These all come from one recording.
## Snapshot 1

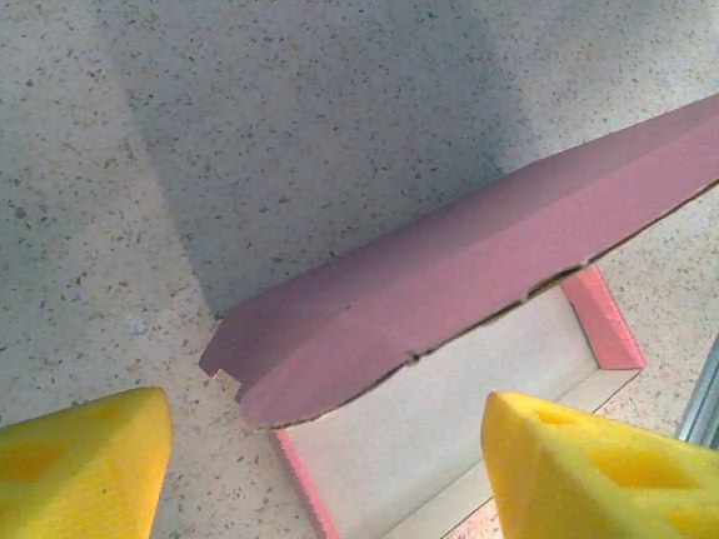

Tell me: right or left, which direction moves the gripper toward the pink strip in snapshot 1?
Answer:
right
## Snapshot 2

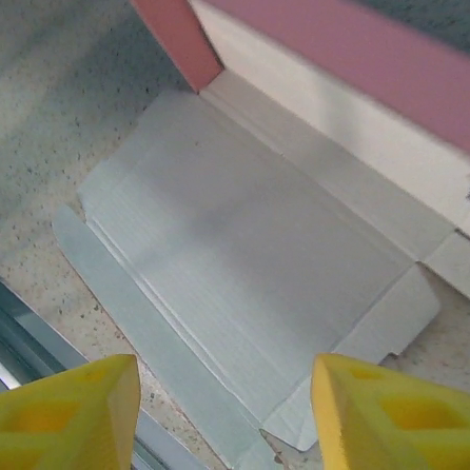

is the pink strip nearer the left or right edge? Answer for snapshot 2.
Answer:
left
